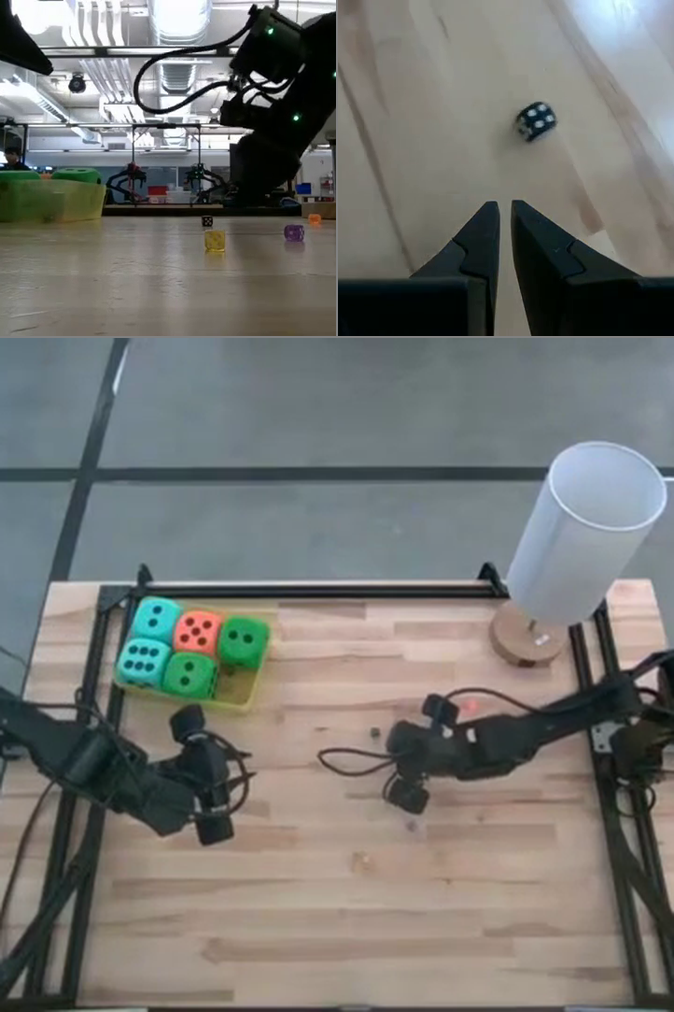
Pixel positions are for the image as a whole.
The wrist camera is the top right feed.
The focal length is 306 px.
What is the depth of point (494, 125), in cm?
14.6
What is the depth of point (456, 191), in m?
0.133
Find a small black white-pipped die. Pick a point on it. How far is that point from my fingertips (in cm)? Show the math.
Where the fingertips would meet: pixel (510, 218), depth ≈ 10.9 cm
Small black white-pipped die: pixel (535, 122), depth ≈ 13.5 cm
Forward = object depth - fingertip depth = 13.5 - 10.9 = 2.6 cm
Right of the fingertips ≈ 1.3 cm
Down from the fingertips ≈ -3.8 cm
Straight-line distance = √(forward² + right² + down²) = √(2.6² + 1.3² + (-3.8)²) = 4.8 cm
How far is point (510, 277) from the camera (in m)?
0.127
